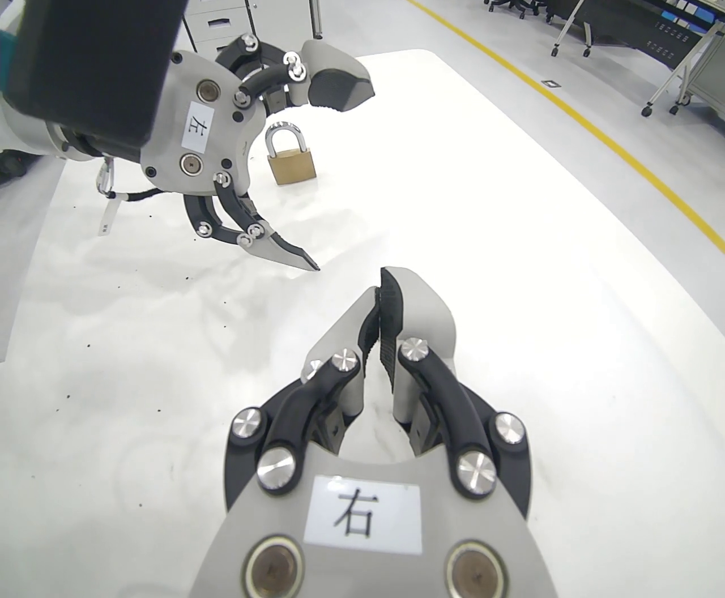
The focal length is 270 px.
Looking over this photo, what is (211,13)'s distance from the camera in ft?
4.762

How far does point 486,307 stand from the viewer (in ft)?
0.694

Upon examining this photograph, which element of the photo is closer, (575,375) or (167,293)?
(575,375)

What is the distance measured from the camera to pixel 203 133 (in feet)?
0.470

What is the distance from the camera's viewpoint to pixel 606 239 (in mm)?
245

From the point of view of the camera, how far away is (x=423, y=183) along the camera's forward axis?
0.287 m

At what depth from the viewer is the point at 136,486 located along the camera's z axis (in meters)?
0.156

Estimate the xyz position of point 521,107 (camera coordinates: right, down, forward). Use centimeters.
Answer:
(104.9, -123.1, 179.7)

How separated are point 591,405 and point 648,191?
6.218 feet

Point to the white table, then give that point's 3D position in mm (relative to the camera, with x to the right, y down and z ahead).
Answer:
(508, 236), at (130, -45, 247)

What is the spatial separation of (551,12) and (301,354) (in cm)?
472.9

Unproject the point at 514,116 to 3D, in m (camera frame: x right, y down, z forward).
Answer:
(0.960, -1.118, 1.729)

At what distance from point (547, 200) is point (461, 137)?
5.19 inches

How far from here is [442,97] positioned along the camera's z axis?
0.380 meters

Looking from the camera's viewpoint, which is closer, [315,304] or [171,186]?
[171,186]

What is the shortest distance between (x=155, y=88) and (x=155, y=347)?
19.6 cm

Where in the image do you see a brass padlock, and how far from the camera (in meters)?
(291,165), 0.281 meters

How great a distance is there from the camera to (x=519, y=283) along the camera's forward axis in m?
0.222

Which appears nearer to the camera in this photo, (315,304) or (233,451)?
(233,451)
